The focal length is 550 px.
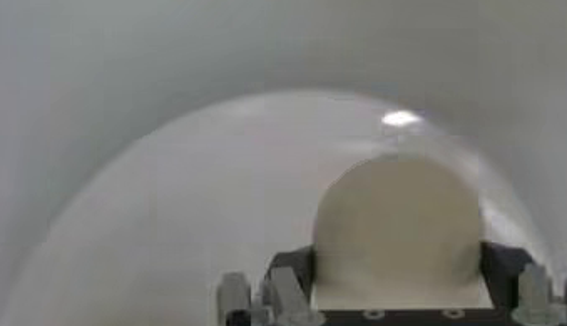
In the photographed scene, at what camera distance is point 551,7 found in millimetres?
346

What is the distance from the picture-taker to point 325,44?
1.082ft

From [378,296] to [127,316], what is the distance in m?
0.16

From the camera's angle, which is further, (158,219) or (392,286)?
(158,219)

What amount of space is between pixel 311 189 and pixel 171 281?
0.09 meters

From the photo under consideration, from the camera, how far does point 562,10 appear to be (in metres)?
0.35

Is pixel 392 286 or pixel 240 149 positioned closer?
pixel 392 286

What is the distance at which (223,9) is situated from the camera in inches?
12.71

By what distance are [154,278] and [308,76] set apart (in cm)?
14.1

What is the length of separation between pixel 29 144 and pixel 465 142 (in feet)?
0.82

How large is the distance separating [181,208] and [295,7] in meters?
0.13

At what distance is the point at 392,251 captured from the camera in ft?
0.70

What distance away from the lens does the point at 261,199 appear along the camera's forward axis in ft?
1.05

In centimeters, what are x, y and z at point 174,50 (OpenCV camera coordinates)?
(-6.0, -6.3, 32.0)

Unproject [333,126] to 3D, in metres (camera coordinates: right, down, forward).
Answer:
(0.029, -0.021, 0.313)

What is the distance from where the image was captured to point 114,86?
0.32 meters

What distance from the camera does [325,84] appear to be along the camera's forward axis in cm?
33.0

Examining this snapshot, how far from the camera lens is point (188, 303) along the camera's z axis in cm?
31.8

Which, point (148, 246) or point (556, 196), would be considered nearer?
point (148, 246)

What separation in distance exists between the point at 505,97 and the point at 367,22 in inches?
4.13

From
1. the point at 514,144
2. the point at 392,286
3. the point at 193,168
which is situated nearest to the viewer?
the point at 392,286

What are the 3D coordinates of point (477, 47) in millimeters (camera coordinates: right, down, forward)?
(126, -75, 341)

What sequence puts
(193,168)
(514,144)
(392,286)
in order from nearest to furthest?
(392,286)
(193,168)
(514,144)
